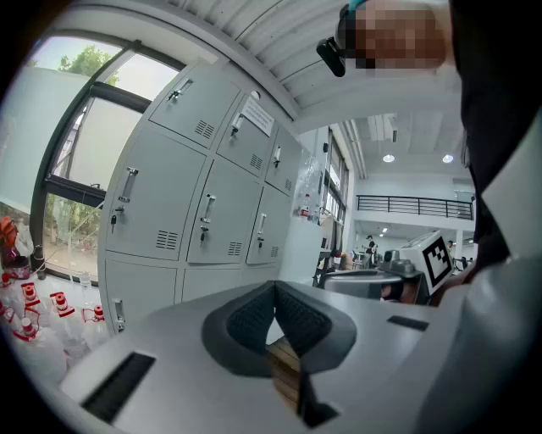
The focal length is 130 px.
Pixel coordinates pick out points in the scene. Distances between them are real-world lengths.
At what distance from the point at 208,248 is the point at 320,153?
263.4 centimetres

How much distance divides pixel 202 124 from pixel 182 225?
1.359ft

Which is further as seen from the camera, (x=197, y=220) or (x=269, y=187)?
(x=269, y=187)

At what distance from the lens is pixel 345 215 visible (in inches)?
187.83

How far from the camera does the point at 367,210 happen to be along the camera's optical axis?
15.379 feet

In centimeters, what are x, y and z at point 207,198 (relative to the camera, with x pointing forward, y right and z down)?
(46.4, -25.2, -7.5)

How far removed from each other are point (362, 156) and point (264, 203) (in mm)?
5855

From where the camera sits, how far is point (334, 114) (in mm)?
1251

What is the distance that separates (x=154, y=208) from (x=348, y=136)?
5658mm

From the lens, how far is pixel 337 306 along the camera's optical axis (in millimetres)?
61

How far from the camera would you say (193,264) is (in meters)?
0.446

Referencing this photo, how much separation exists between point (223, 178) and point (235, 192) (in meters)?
0.086

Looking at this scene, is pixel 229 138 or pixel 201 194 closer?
pixel 201 194

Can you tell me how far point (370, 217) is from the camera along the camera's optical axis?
4534 mm

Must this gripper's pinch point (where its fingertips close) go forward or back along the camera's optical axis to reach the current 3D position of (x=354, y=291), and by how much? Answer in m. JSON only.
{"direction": "forward", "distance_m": 0.021}

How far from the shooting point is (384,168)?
4340 millimetres

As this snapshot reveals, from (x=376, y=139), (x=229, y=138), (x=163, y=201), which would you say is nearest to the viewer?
(x=163, y=201)

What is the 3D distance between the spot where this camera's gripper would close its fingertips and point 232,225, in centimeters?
49.1

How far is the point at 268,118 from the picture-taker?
0.672 m

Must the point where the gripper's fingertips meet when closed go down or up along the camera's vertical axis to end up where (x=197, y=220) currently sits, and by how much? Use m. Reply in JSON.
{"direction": "up", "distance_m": 0.043}

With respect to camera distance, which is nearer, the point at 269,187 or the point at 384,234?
the point at 269,187

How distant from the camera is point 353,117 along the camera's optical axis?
1160mm

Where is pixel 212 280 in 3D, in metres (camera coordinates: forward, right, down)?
(0.503, -0.264, 0.276)

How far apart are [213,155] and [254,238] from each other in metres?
0.438

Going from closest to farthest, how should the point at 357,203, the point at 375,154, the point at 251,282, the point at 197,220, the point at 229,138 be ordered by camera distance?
the point at 197,220
the point at 229,138
the point at 251,282
the point at 375,154
the point at 357,203

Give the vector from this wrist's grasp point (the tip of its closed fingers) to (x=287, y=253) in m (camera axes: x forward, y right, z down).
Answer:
(0.765, 0.103, 0.193)

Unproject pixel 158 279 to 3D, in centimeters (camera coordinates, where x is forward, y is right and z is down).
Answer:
(34.6, -40.9, 22.2)
